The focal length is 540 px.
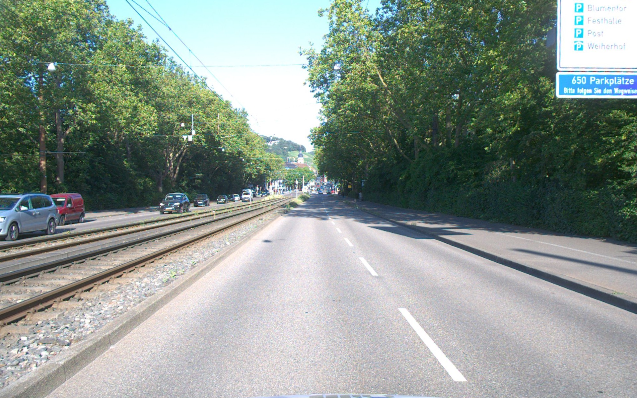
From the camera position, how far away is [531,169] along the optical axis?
876 inches

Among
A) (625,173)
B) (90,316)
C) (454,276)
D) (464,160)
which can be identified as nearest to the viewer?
(90,316)

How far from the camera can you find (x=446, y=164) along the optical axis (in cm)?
3765

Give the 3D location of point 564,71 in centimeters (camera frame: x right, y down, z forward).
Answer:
(507, -249, 1127)

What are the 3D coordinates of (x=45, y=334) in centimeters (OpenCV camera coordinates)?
(-273, 130, 527)

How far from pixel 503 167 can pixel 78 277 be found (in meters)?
22.7

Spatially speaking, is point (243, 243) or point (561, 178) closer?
point (243, 243)

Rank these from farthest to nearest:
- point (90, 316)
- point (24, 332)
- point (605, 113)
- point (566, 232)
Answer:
point (566, 232) → point (605, 113) → point (90, 316) → point (24, 332)

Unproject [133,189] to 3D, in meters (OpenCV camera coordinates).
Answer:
(-21.46, -0.62, 60.58)

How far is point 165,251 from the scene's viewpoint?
12.7 meters

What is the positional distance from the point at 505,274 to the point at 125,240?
35.5 ft

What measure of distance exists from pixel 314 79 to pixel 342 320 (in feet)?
103

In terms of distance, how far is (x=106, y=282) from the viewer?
8.39 meters

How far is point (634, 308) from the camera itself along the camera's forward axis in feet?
24.5

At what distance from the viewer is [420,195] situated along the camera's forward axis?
45124 millimetres

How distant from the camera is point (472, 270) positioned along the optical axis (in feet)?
36.7

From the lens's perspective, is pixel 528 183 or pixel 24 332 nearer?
pixel 24 332

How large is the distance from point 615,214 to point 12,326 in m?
15.3

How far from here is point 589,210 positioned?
17069 millimetres

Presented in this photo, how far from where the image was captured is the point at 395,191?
6154 centimetres

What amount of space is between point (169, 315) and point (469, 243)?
11.0 meters

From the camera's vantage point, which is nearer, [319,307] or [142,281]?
[319,307]

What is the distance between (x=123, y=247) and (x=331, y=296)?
8.09 metres
